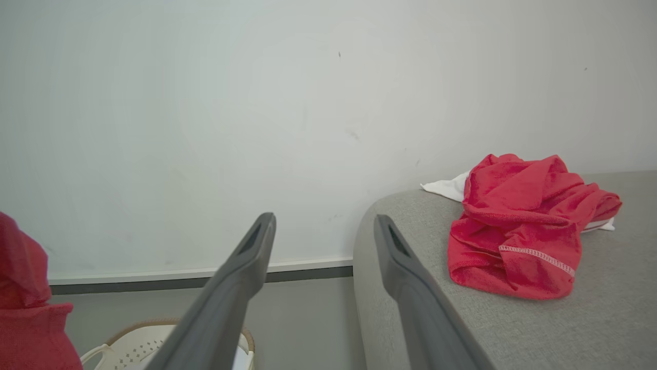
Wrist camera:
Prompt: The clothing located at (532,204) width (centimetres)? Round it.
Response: That'd be about 14 cm.

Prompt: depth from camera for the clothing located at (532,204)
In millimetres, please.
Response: 281 mm or so.

